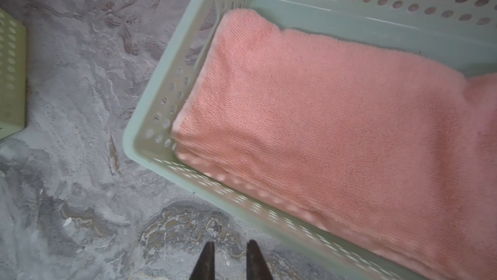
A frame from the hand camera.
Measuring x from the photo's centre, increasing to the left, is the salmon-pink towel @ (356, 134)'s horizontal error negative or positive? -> negative
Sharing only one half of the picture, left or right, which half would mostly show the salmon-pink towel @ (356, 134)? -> right
